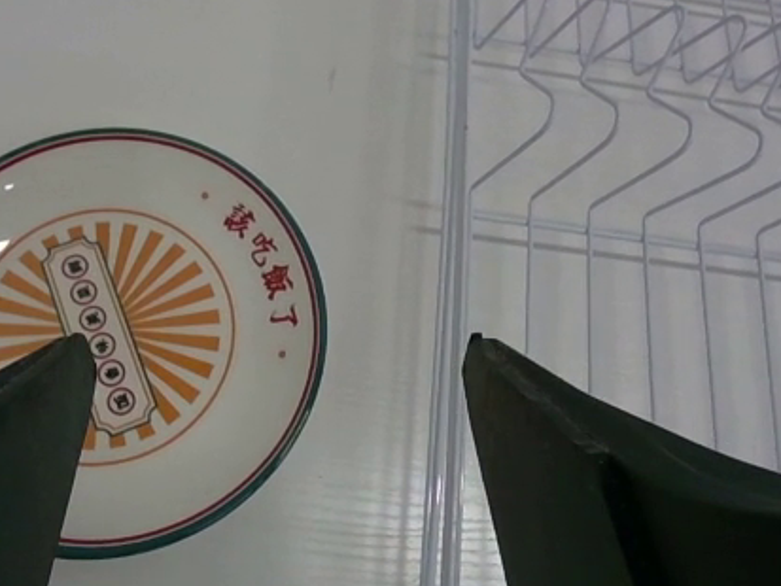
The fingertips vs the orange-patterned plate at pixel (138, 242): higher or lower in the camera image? Lower.
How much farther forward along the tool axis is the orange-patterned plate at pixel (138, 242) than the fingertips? 16.3 centimeters.
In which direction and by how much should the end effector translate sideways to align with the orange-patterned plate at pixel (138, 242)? Left 7.5 centimeters.
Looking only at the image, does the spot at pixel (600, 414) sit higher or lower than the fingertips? Lower.
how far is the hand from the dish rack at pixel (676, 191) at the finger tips 34.8 centimeters.
